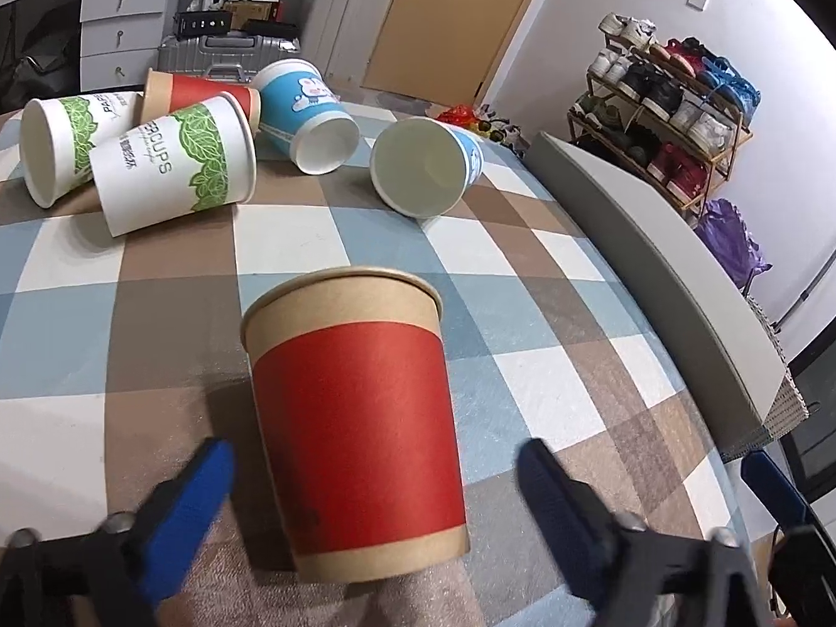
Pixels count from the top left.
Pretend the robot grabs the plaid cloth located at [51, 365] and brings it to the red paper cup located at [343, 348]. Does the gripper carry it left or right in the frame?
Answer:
right
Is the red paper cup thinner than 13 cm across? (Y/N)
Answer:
Y
